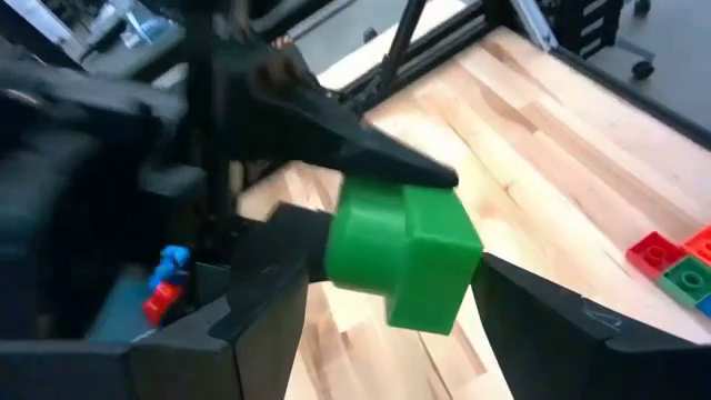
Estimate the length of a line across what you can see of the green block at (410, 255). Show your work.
Real size ≈ 4.2 cm
Endpoints: (329, 238), (475, 269)
Size in pixels = √((475 - 329)² + (269 - 238)²) = 149 px
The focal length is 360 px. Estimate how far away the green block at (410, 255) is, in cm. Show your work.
Distance = focal length × real size / size in pixels = 360 × 4.2 / 149 = 10.1 cm
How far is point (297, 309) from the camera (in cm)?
9.3
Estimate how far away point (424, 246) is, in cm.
9.1
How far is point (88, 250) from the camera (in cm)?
9.3
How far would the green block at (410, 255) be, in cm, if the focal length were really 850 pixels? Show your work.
Distance = focal length × real size / size in pixels = 850 × 4.2 / 149 = 24.0 cm
